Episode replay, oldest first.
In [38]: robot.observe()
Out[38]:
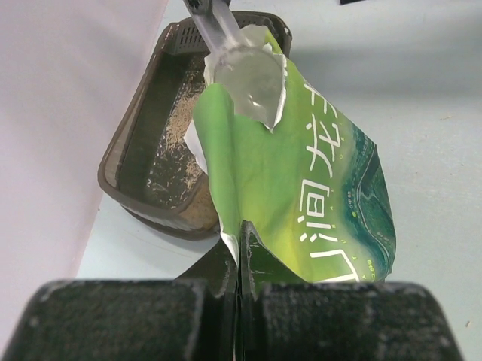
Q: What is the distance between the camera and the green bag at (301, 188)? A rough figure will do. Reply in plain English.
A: Roughly 18cm.
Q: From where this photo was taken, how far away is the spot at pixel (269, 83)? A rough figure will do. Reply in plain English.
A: 18cm, roughly.
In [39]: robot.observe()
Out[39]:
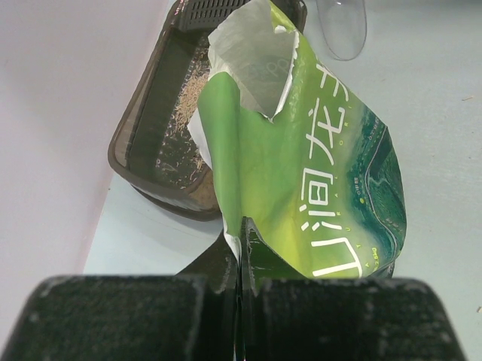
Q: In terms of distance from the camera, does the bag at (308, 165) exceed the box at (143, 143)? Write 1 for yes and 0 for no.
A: 0
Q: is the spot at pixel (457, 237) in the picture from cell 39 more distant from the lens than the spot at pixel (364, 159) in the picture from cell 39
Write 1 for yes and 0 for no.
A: 1
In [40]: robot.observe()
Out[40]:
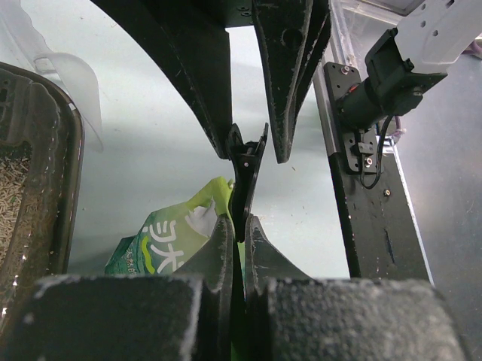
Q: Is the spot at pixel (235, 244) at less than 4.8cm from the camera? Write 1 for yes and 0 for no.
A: 0
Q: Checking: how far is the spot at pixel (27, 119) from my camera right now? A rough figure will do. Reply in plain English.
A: Maybe 23cm.
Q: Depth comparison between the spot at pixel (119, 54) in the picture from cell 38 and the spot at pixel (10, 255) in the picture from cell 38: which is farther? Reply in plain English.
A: The spot at pixel (119, 54) in the picture from cell 38 sits farther back.
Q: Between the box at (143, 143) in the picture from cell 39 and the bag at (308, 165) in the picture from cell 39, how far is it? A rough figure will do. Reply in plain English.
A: Around 40cm.
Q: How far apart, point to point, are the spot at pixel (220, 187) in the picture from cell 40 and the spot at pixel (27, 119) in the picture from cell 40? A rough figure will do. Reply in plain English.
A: I get 18cm.
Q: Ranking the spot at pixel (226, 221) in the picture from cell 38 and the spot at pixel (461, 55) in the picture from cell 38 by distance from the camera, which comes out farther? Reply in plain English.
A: The spot at pixel (461, 55) in the picture from cell 38 sits farther back.
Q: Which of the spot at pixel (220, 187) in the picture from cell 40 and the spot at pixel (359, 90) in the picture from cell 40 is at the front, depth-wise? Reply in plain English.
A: The spot at pixel (220, 187) in the picture from cell 40 sits closer.
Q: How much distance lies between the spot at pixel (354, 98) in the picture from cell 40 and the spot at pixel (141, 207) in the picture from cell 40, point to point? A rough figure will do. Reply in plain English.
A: 33cm or so.
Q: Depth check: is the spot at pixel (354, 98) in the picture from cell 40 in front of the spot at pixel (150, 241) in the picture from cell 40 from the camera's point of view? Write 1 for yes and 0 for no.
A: 0
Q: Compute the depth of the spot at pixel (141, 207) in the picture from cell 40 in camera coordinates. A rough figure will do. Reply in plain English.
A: The depth is 32cm.
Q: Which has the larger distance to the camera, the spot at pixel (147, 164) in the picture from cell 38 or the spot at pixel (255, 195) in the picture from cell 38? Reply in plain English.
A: The spot at pixel (147, 164) in the picture from cell 38 is further away.
